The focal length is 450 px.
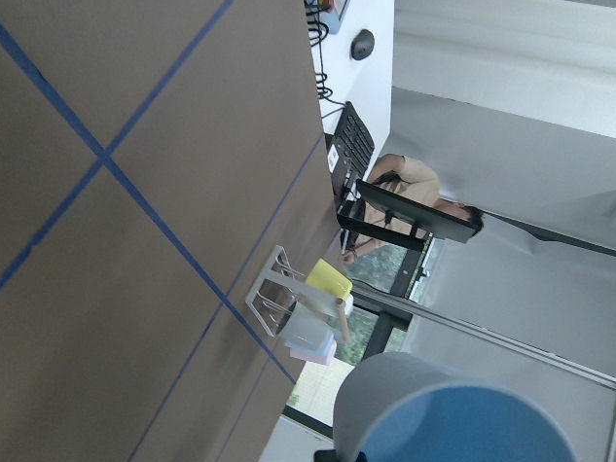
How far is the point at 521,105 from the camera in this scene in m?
2.309

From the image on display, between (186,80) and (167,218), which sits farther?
(167,218)

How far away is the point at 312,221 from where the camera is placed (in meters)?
1.059

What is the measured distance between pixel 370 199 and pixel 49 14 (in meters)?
1.042

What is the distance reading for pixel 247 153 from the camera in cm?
67.4

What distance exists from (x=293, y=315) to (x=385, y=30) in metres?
1.012

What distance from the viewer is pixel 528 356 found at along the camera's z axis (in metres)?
1.390

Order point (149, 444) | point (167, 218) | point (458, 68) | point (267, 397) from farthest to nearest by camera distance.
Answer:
point (458, 68), point (267, 397), point (149, 444), point (167, 218)

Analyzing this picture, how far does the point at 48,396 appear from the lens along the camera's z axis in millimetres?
463

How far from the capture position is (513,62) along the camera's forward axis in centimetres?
239.7

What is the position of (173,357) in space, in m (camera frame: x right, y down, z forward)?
(-0.200, 0.188, 0.672)

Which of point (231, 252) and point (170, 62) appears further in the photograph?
point (231, 252)

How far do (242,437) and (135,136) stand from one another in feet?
2.945

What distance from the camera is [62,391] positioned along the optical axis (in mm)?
480

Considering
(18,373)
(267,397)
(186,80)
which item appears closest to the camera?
(18,373)

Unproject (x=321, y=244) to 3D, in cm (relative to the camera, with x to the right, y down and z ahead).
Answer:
(3.6, 3.6, 119.1)

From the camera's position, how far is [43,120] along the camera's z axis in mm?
360

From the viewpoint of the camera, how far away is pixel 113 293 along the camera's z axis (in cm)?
50.3

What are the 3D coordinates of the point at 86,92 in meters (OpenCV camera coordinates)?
(-0.190, -0.118, 0.388)

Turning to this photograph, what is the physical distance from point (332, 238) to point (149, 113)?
84.4cm

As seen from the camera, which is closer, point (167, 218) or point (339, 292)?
point (167, 218)

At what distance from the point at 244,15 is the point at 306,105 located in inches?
10.45

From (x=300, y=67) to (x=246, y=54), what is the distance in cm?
16.8
